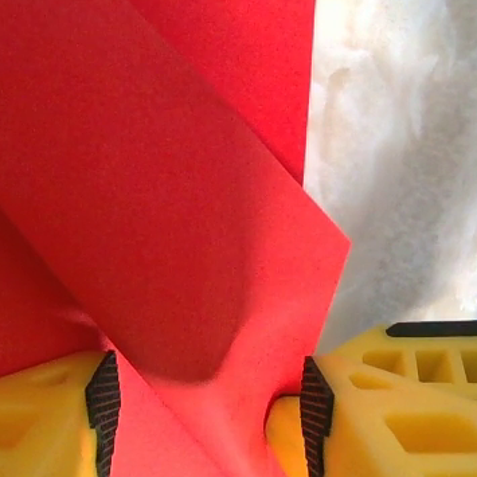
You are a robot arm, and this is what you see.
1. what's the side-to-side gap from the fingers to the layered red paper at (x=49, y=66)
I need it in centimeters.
Best guess: 2.1 cm left.
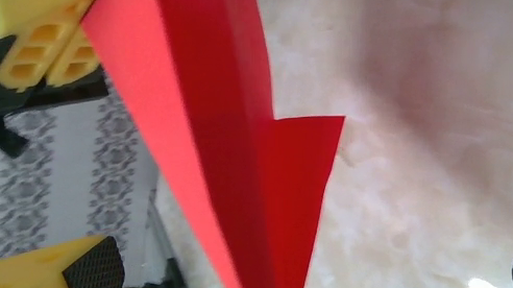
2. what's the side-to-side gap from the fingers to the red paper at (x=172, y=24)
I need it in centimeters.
Best guess: 4.7 cm left.
